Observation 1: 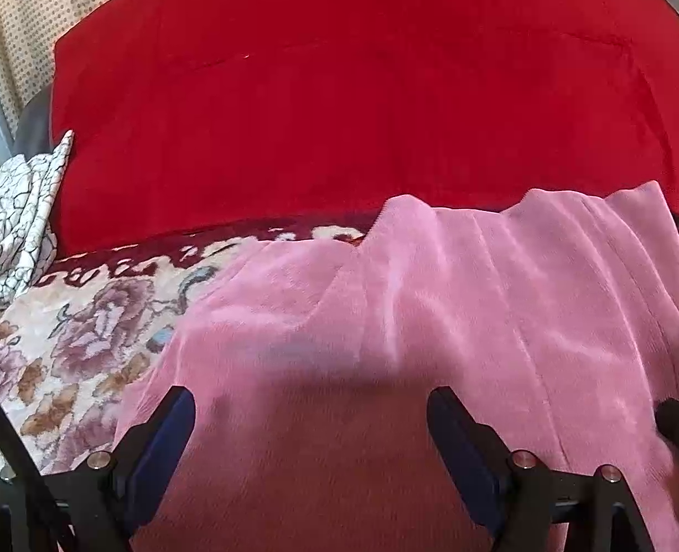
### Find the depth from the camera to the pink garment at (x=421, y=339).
Relative to the camera, the pink garment at (x=421, y=339) sits at a depth of 5.7 in.

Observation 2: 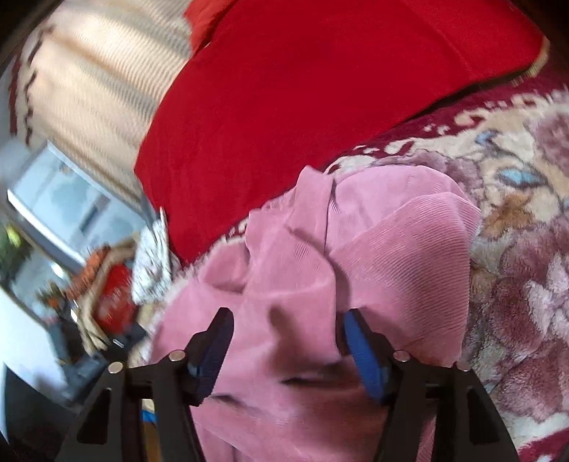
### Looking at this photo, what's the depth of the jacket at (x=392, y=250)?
The distance from the camera to the jacket at (x=392, y=250) is 4.7 in.

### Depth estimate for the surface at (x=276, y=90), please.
The surface at (x=276, y=90) has a depth from the camera of 15.9 in.

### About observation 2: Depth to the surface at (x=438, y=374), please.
Seen from the camera, the surface at (x=438, y=374) lies at a depth of 2.2 in.

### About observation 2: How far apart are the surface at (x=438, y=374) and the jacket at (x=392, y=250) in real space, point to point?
In the real scene, the surface at (x=438, y=374) and the jacket at (x=392, y=250) are separated by 3.0 in, point to point.

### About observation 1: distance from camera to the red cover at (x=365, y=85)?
The depth at the red cover at (x=365, y=85) is 14.6 in.

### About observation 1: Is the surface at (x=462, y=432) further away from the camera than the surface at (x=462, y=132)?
nope

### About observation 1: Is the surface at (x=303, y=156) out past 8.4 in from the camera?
yep

